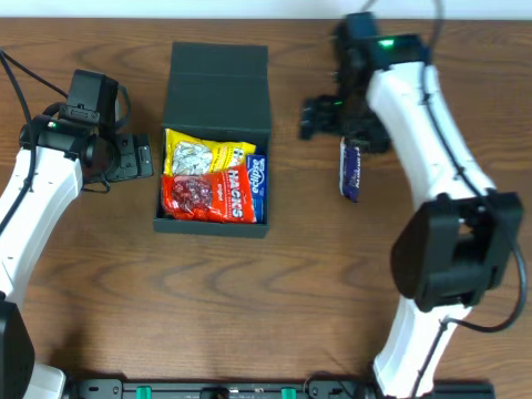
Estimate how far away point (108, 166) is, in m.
0.688
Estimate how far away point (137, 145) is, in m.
0.759
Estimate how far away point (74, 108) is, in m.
0.615
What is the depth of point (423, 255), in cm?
48.6
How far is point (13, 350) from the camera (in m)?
0.438
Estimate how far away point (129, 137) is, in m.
0.733
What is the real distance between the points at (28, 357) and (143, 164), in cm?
34.7
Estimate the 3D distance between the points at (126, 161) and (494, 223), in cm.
46.7
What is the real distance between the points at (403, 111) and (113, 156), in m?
0.373
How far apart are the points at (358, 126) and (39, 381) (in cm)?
54.1
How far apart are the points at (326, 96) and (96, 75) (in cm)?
35.4
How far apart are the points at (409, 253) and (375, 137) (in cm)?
27.9
